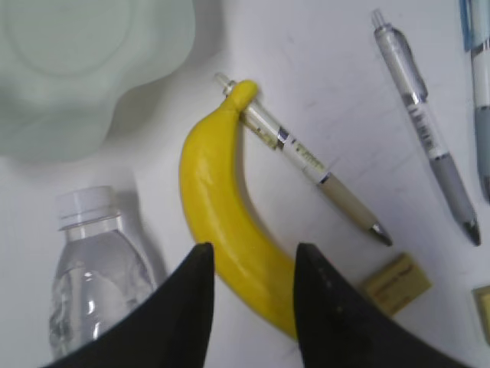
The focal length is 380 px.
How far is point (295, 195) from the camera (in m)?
0.234
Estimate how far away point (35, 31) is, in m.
0.260
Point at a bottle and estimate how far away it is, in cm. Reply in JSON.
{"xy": [102, 280], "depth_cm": 19.8}
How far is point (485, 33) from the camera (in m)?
0.223
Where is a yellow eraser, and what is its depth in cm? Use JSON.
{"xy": [402, 280], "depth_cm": 21.6}
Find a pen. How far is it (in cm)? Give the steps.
Position in the image: (256, 118)
Endpoints: (247, 108), (390, 245)
Apparent size = sqrt((390 - 247)^2 + (245 - 108)^2) = 198 px
Actual size ≈ 11.8 cm
Distance from the camera = focal length * actual size / apparent size = 380 * 11.8 / 198 = 22.6 cm
